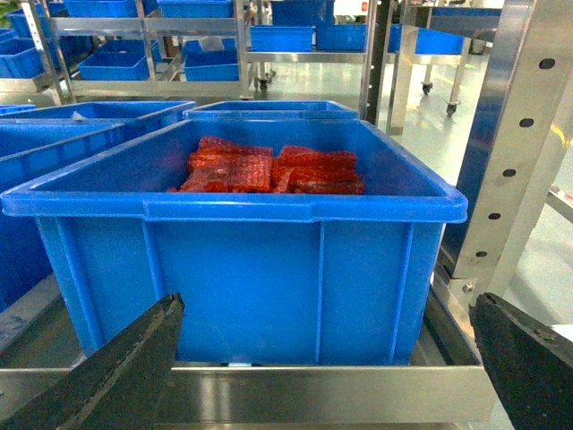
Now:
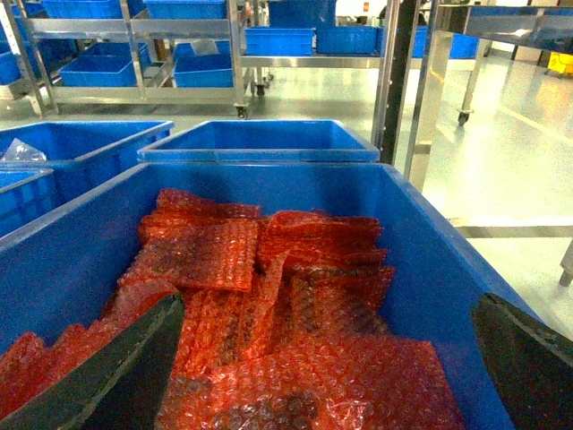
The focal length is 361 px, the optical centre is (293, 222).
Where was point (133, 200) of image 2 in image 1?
[185, 140]
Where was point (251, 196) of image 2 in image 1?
[265, 142]
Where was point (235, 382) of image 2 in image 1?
hidden
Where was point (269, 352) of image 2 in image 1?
hidden
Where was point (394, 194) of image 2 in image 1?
[365, 135]
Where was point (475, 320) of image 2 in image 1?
on the gripper
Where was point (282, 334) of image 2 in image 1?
hidden
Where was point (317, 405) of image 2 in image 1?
hidden
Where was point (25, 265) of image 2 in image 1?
[140, 157]
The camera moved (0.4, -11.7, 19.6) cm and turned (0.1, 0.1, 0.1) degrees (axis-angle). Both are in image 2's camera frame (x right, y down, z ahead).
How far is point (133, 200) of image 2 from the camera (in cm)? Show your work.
Match in image 1: (185, 140)
Lens distortion: small
Corrected for the turn = (185, 140) rotated by (-0.1, -0.1, -0.1) degrees = (184, 141)
Parallax in y = 141 − 200 = -59 px
Pixels from centre = 141 − 222 = -81 px
Depth = (focal length × move down − pixels from centre × move ahead) ÷ parallax = (361 × (-11.7) − (-81) × 19.6) ÷ (-59) = (-4223.7 − (-1587.6)) ÷ (-59) = -2636.1 ÷ (-59) = 44.7 cm
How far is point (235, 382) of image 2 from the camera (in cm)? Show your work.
Match in image 1: hidden, so can't triangulate
Depth ≈ 23.1 cm
